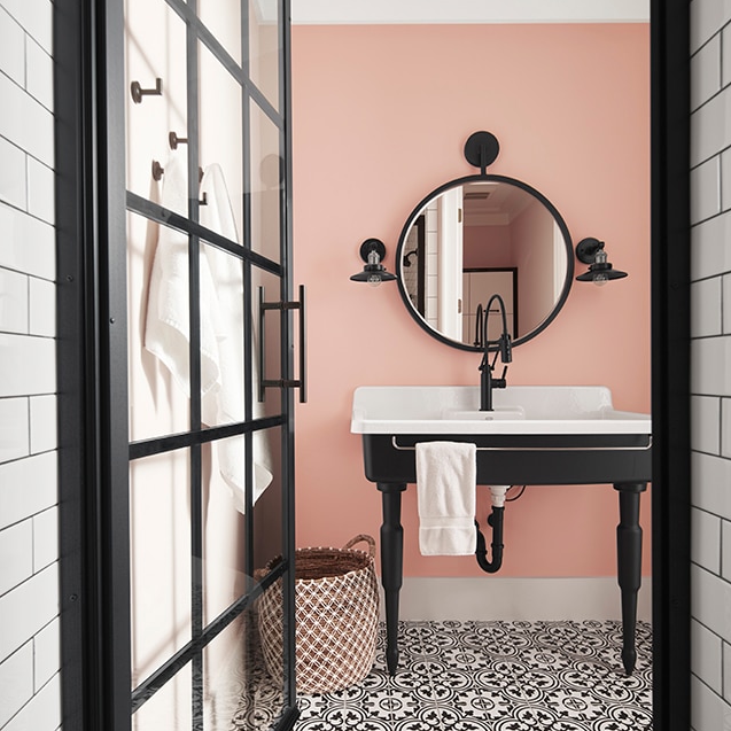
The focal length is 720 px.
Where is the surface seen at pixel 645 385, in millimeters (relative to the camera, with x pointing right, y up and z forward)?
(1186, -83, 3032)

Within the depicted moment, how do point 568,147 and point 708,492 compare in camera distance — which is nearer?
point 708,492

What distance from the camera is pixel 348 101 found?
3.03 meters

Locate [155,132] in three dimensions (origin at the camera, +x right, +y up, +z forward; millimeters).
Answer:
(-390, 433, 1331)

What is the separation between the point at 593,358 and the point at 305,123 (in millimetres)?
1576

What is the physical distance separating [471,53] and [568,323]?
121cm

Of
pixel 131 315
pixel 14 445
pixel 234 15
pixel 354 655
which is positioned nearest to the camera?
pixel 14 445

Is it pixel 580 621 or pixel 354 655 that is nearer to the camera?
pixel 354 655

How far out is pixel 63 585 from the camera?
3.48ft

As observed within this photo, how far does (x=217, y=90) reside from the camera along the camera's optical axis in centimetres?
163

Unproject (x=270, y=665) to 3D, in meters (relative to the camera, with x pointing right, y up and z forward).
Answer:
(-0.25, -0.79, 1.89)

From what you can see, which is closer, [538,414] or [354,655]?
[354,655]

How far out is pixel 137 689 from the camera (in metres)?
1.22

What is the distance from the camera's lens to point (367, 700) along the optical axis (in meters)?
2.28

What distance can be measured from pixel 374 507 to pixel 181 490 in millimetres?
1726

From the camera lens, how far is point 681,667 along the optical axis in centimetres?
113

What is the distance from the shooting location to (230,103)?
5.58ft

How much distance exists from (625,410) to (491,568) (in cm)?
91

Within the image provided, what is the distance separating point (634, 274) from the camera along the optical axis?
9.90 feet

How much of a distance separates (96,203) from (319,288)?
196 centimetres

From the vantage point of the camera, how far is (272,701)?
1.93 m

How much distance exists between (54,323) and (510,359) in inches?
78.3

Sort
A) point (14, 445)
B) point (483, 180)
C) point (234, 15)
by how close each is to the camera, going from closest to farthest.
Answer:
point (14, 445), point (234, 15), point (483, 180)
